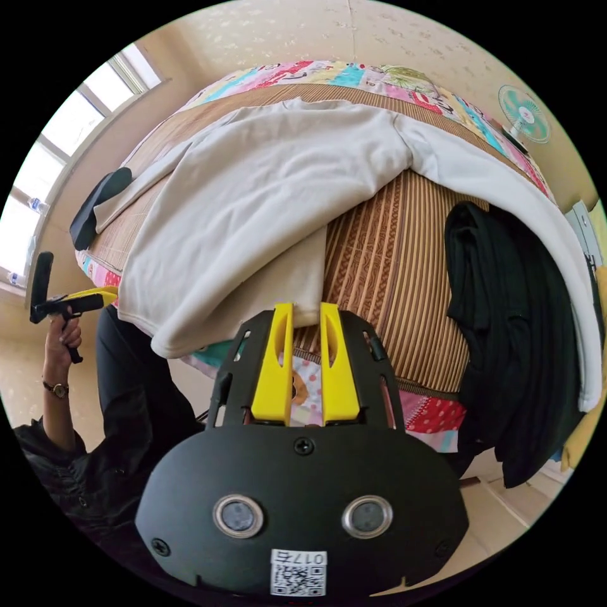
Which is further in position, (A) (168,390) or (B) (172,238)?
(A) (168,390)

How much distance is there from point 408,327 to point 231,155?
0.440 metres

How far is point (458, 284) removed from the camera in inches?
7.77

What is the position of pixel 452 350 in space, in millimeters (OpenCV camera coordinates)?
(236, 64, 211)

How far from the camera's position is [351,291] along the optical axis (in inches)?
9.36

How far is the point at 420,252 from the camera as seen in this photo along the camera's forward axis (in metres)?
0.235

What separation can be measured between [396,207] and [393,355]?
9.54 inches

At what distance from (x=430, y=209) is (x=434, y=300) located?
0.174m

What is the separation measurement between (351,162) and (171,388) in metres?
0.670

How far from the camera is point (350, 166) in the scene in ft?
0.776

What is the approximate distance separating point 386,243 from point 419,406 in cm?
25.5

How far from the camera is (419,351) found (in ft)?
0.701

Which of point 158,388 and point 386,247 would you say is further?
point 158,388

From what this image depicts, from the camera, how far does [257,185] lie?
0.254 metres

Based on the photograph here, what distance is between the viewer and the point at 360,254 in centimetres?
24.3

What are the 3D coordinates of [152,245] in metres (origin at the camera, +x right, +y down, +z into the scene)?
(-0.303, -0.131, 0.271)

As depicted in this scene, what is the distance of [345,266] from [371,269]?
38mm

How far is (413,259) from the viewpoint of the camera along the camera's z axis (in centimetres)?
23.5

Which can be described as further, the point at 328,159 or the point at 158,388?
the point at 158,388

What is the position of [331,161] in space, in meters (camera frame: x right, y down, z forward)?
(0.054, -0.254, 0.240)

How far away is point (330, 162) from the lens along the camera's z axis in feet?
0.784
